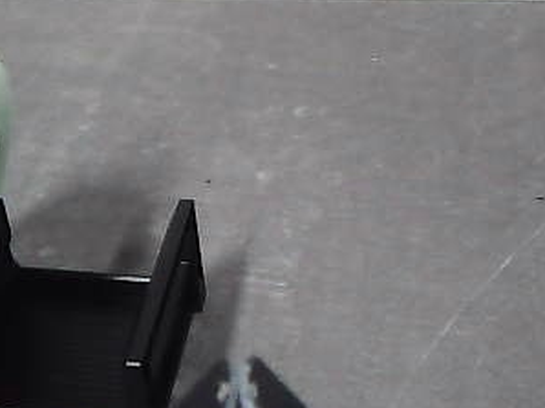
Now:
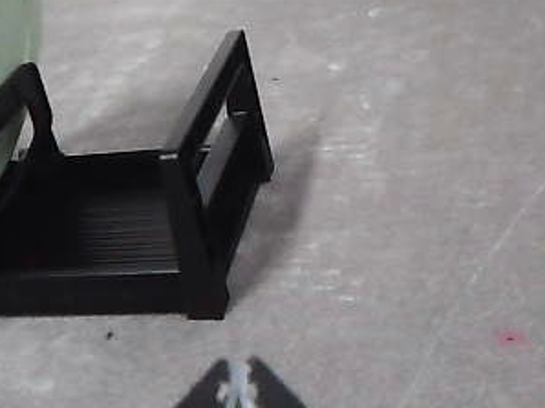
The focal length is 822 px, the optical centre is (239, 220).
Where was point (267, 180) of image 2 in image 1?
[200, 310]
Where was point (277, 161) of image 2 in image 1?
[208, 289]
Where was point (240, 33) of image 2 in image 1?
[191, 203]
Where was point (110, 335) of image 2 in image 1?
out of view
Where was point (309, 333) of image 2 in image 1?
out of view
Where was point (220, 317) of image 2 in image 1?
out of view
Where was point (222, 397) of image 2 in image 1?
on the gripper
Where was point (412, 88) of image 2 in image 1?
[327, 219]
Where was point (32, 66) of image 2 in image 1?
out of view
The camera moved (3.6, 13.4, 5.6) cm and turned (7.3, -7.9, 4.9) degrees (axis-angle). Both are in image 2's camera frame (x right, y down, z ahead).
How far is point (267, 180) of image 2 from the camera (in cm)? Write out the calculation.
Same point in image 1: (200, 310)
Lens distortion: small
With the camera's turn undone = (200, 310) rotated by (-7.3, 7.9, -4.9) degrees = (327, 417)
Disparity in y = 417 - 180 = 237 px
Pixels from centre = 417 - 220 = 197 px
Depth = (focal length · move down - pixels from centre · move ahead) / disparity = (822 · 13.4 - 197 · 5.6) / 237 = (11014.8 - 1103.2) / 237 = 9911.6 / 237 = 41.8 cm
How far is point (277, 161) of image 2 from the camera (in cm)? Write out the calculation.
Same point in image 1: (208, 289)
Lens distortion: small
With the camera's turn undone = (208, 289) rotated by (-7.3, 7.9, -4.9) degrees = (333, 394)
Disparity in y = 394 - 161 = 233 px
Pixels from centre = 394 - 220 = 174 px
Depth = (focal length · move down - pixels from centre · move ahead) / disparity = (822 · 13.4 - 174 · 5.6) / 233 = (11014.8 - 974.4) / 233 = 10040.4 / 233 = 43.1 cm
